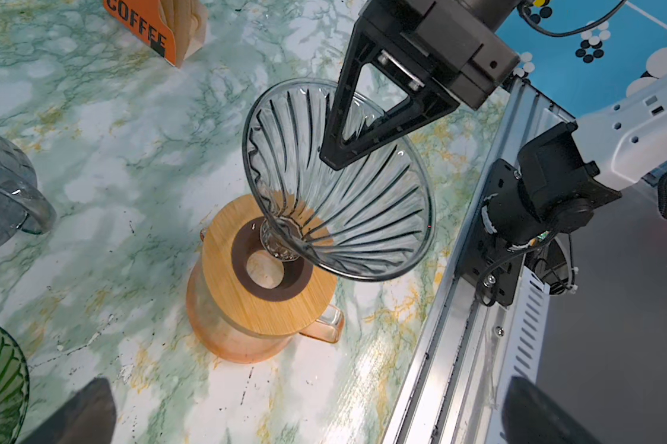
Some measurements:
If someone named the wrong side of the metal rail at pixel [440, 394] for the wooden collar at pixel [236, 300] from the camera's view, which side would a correction say: right or left?
Left.

With the origin at the wooden collar at pixel [236, 300] and x increasing to the left in the image, is the metal rail at pixel [440, 394]'s x coordinate positive or negative?
Negative.

Reading the photo row by row from the bottom, which of the wooden collar at pixel [236, 300] or the metal rail at pixel [440, 394] would you reach first?
The metal rail.

